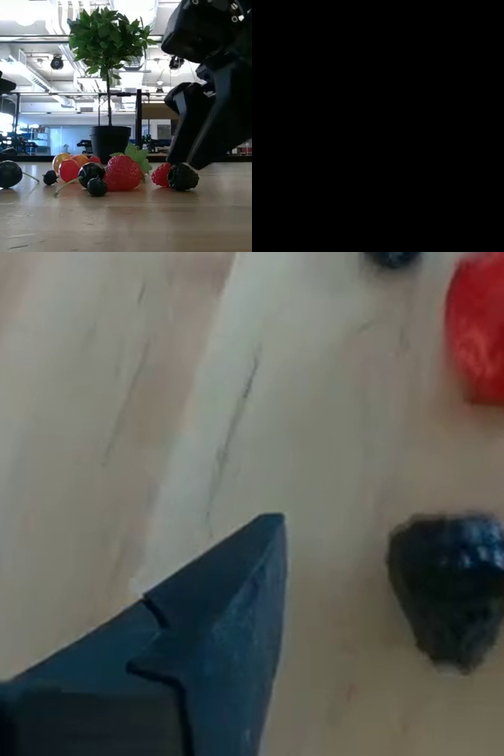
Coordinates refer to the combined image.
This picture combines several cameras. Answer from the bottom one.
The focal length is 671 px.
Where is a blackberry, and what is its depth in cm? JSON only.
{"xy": [451, 586], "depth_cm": 11.1}
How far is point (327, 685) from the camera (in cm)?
12.2
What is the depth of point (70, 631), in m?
0.12
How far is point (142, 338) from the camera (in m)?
0.14
